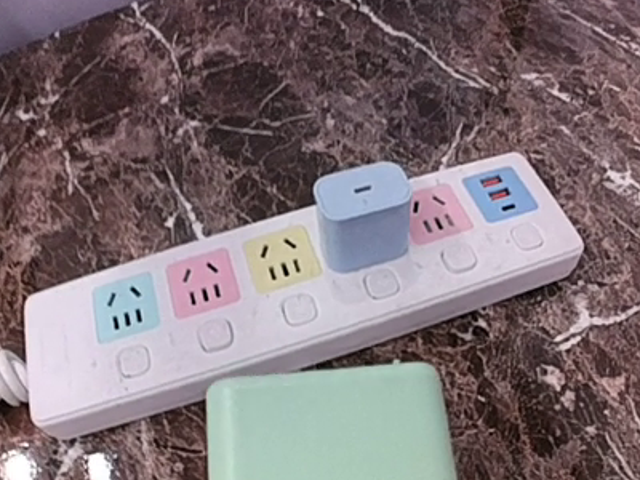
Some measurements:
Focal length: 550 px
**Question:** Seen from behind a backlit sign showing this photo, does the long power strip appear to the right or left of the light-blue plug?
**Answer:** right

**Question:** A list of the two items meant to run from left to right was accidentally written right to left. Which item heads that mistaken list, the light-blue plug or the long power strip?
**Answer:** the light-blue plug

